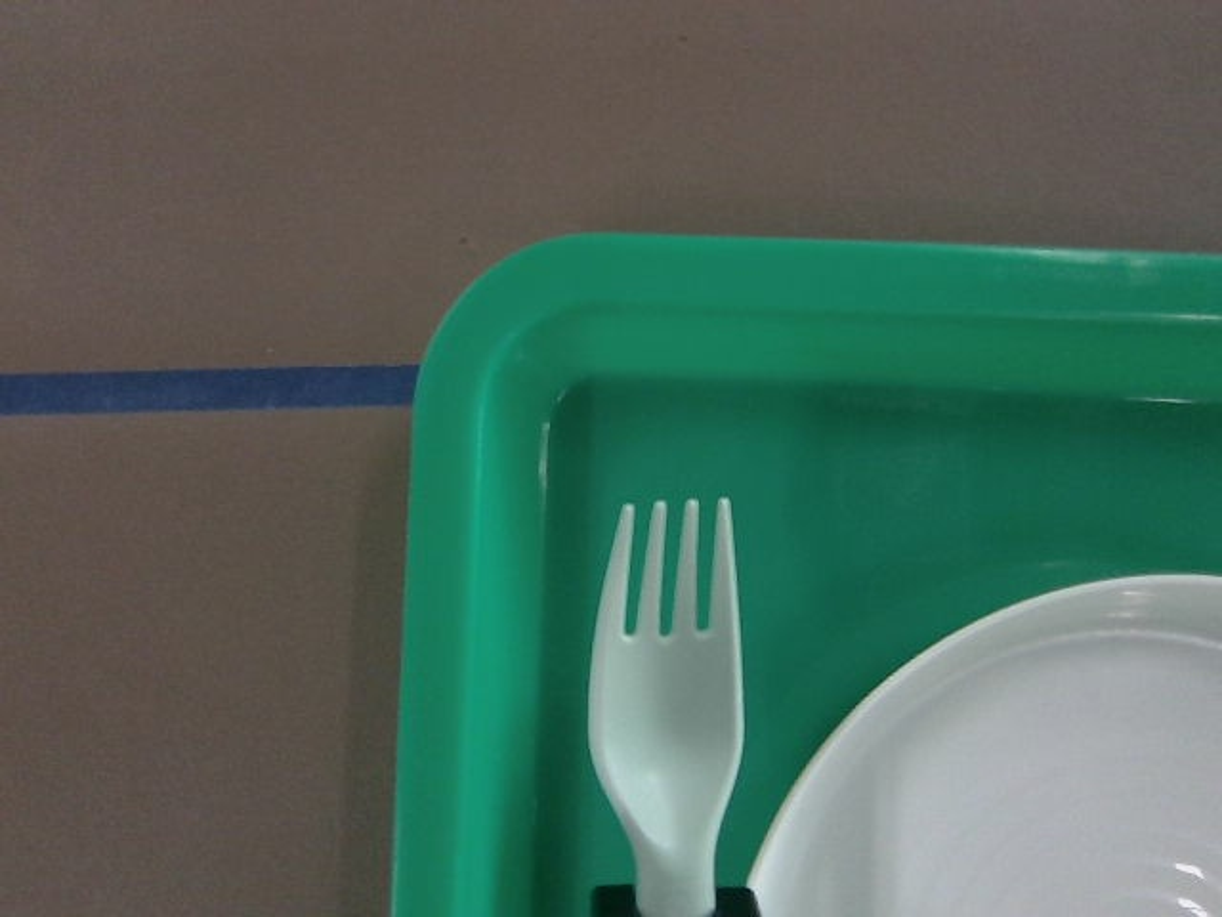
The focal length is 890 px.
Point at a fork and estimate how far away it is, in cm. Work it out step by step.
Pixel: (663, 688)
Edges: (589, 707), (741, 707)
Size in pixels = 741 - 589 = 152 px
Real size ≈ 2.8 cm
Distance from the camera = focal length × real size / size in pixels = 890 × 2.8 / 152 = 16.4 cm
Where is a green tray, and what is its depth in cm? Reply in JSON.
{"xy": [944, 434], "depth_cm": 20.6}
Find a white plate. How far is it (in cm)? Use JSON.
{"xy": [1028, 772], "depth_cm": 19.4}
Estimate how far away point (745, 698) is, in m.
0.204
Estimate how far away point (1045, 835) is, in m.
0.194
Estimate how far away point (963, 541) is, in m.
0.205
